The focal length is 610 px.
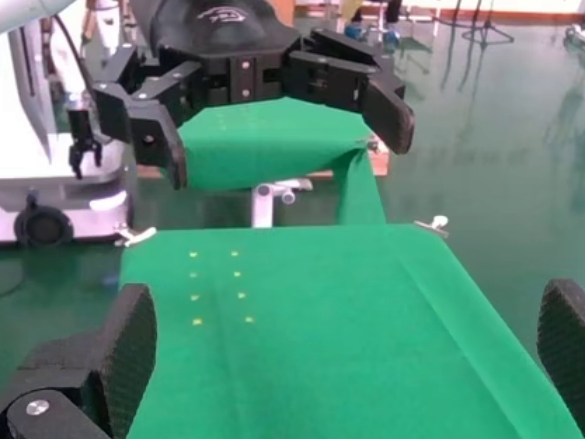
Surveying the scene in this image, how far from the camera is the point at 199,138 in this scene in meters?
1.50

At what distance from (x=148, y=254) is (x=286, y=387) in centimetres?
39.3

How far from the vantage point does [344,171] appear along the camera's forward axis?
5.320 feet

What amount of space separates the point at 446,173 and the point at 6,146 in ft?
6.14

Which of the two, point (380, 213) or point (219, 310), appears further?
point (380, 213)

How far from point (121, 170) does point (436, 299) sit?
148.1 centimetres

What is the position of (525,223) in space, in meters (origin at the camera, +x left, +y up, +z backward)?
(-0.955, -0.018, -2.485)

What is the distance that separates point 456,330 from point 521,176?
2.19 metres

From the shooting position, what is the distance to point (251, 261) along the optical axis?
1039mm

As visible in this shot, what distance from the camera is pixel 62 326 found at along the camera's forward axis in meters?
1.75

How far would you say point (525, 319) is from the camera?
6.354 ft

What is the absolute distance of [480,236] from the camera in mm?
2401

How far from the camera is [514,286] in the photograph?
2.10 metres

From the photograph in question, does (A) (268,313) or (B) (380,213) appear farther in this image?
(B) (380,213)

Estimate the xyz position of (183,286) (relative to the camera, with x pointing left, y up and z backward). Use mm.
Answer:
(171, -107, -962)

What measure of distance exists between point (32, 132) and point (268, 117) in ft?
2.71

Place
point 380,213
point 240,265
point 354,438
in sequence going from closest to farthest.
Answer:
1. point 354,438
2. point 240,265
3. point 380,213

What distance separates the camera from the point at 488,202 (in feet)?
8.63

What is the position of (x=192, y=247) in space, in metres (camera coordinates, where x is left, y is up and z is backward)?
(0.173, -0.050, -1.074)

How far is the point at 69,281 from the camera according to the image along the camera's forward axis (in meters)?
1.94

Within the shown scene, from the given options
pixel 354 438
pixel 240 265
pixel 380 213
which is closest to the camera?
pixel 354 438

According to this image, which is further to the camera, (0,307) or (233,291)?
(0,307)

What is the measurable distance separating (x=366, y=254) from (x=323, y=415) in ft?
1.28
